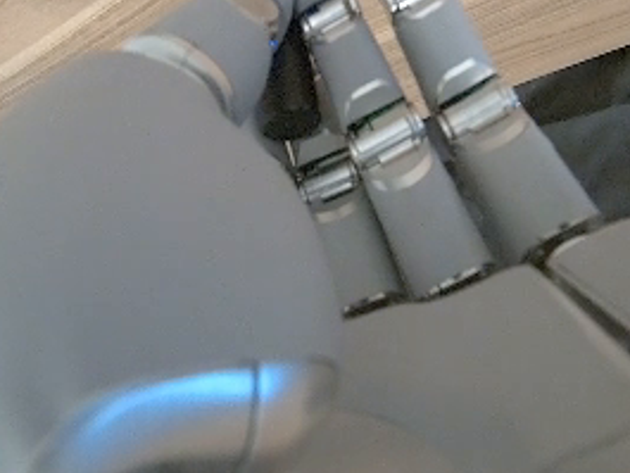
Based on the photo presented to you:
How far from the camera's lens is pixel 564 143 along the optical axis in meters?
0.509

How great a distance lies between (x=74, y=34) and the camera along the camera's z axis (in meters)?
0.366

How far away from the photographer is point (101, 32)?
1.207ft

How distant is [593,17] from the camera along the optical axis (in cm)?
43.9

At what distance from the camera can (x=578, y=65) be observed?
516 millimetres

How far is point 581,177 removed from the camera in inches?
19.52
